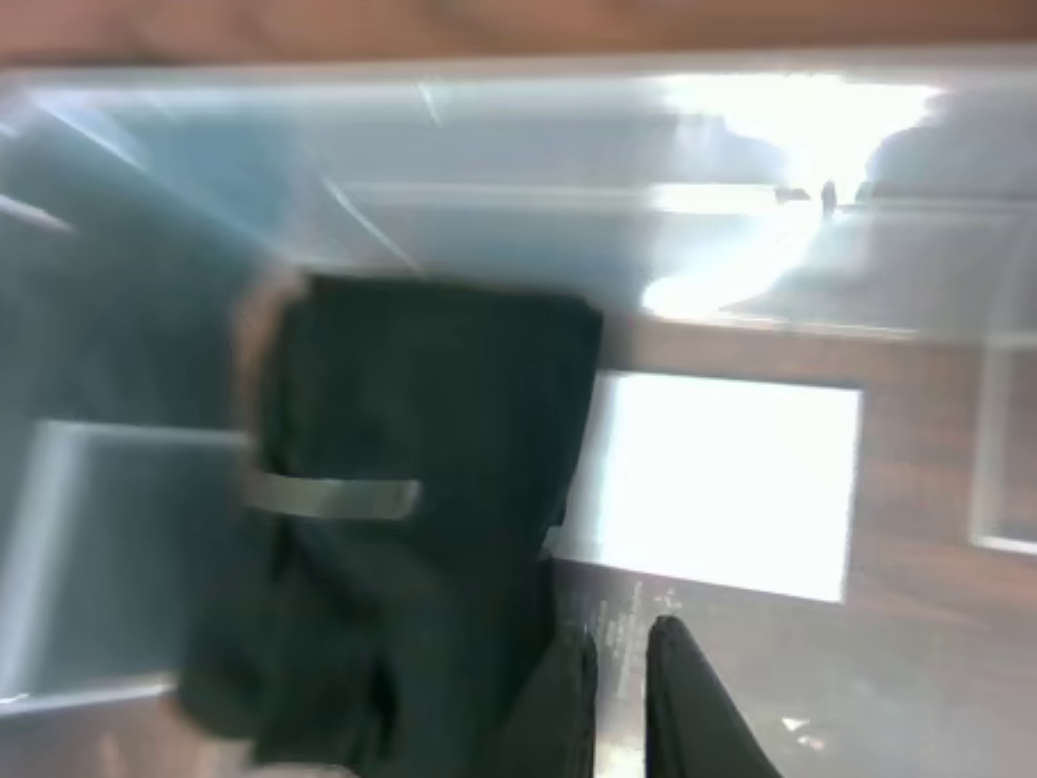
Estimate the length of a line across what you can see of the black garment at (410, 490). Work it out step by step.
Physical size ≈ 16.2 cm
Edge pixels: (337, 762), (466, 288)
Size in the image = √((466 − 337)² + (762 − 288)²) = 491 px
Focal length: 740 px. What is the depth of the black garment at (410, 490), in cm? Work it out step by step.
Depth = focal length × physical size ÷ size in the image = 740 × 16.2 ÷ 491 = 24.4 cm
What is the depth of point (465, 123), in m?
0.171
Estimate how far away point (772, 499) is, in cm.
26.1
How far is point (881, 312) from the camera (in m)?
0.248
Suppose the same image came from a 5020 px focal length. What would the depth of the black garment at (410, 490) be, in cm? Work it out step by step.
Depth = focal length × physical size ÷ size in the image = 5020 × 16.2 ÷ 491 = 165.6 cm
